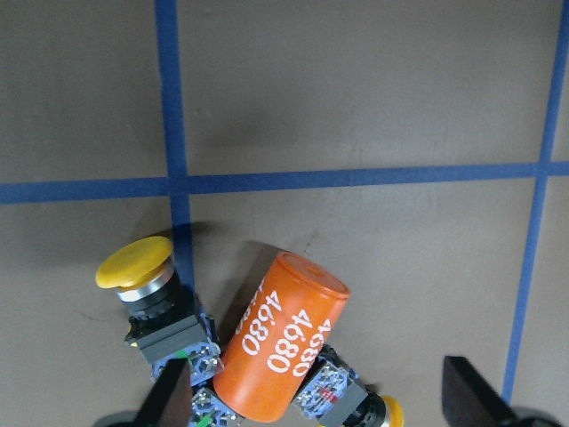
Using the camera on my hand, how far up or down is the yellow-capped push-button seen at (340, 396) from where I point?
down by 5.6 cm
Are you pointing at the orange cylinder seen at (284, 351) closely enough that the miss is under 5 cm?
yes
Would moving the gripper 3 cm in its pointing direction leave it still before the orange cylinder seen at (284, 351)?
yes
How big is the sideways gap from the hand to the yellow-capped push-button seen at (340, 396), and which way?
right by 1.9 cm
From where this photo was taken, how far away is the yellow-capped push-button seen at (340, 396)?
about 24.0 cm
